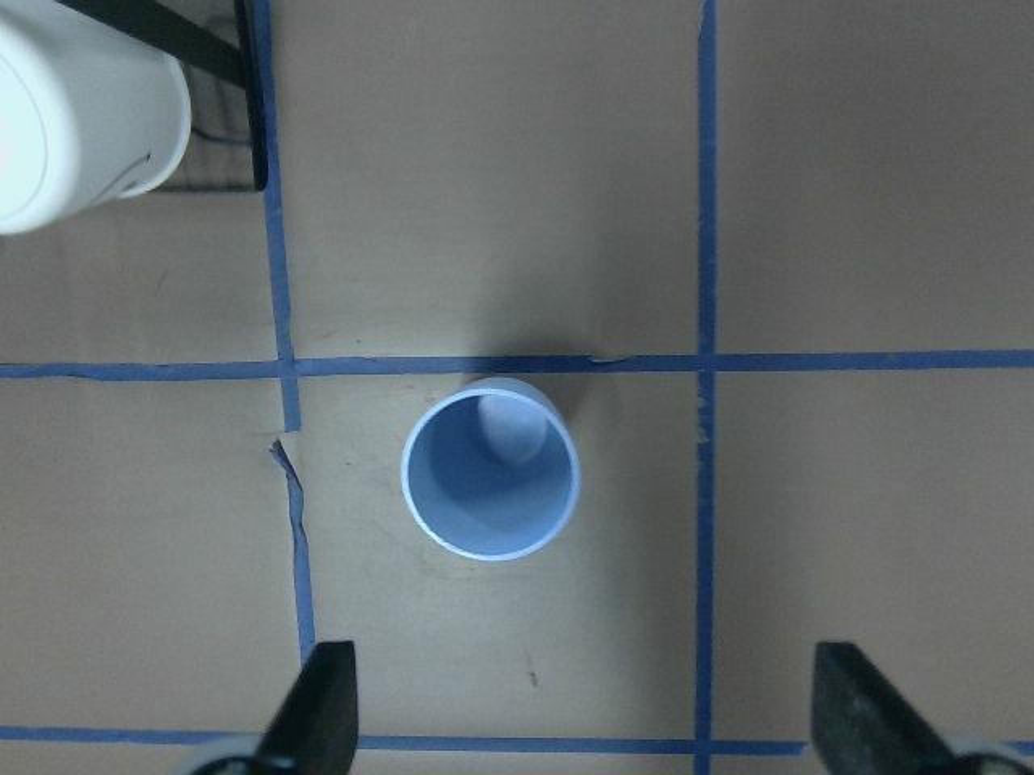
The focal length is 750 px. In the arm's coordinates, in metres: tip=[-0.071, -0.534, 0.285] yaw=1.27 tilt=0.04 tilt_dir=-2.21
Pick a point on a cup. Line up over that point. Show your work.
Cup: at (490, 459)
Going straight down, the gripper lands at: (565, 477)
Gap right in the image ≈ -0.043 m
Gap up in the image ≈ -0.011 m (measured parallel to the ground, though from here the point appears above the landing spot)
Image right, in the arm's axes = (cos(yaw), sin(yaw)) = (cos(1.27), sin(1.27)) = (0.296, 0.955)
Image up, in the arm's axes = (-sin(yaw), cos(yaw)) = (-0.955, 0.296)
Move = gap right × image right + gap up × image up = -0.043 × (0.296, 0.955) + (-0.011) × (-0.955, 0.296) = (-0.002, -0.044) m
Target = tip + move = (-0.071, -0.534) + (-0.002, -0.044) = (-0.073, -0.578) m
Distance to move = √((-0.002)² + (-0.044)²) = 0.044 m
Lined up to begin with (within 0.02 m)? 0.044 ≥ 0.02, so no
